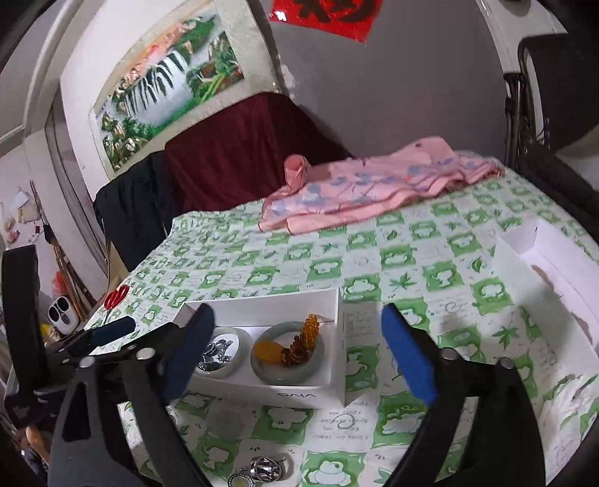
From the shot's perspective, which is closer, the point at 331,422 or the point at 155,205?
the point at 331,422

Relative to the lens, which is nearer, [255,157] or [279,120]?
[279,120]

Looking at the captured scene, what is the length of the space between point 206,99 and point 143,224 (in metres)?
0.587

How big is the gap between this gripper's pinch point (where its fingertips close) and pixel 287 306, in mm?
90

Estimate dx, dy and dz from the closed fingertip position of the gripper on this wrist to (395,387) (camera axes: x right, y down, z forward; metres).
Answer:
(0.074, 0.071, 0.009)

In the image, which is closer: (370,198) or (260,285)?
(260,285)

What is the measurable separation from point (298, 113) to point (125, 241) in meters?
0.929

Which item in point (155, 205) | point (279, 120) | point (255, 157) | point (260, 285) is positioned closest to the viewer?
point (260, 285)

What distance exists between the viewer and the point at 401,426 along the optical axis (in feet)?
0.361

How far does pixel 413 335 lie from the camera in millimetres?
83

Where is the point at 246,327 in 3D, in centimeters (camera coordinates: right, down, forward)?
(-5.7, 9.2, 24.3)

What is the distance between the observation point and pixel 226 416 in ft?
0.507

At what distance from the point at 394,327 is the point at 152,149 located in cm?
113.6

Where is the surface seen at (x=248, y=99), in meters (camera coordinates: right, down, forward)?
(-0.125, -0.370, 0.491)

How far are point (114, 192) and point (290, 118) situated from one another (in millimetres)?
864

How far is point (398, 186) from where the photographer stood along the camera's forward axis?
1.232 feet

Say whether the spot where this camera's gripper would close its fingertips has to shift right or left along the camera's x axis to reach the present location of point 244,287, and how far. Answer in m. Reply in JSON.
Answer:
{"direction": "left", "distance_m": 0.077}

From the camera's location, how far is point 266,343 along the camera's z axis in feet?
0.673

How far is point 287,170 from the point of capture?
55.6 cm

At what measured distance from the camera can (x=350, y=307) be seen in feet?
0.740

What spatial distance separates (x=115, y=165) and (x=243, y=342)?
4.462 ft

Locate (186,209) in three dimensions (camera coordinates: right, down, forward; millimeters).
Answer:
(-385, -124, 726)

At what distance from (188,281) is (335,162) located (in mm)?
530

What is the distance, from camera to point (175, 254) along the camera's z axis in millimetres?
512

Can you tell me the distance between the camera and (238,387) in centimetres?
14.2

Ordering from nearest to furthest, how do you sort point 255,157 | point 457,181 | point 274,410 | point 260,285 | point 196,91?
1. point 274,410
2. point 260,285
3. point 457,181
4. point 255,157
5. point 196,91

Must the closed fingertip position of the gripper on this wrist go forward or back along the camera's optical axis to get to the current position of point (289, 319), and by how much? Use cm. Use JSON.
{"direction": "forward", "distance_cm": 9.5}
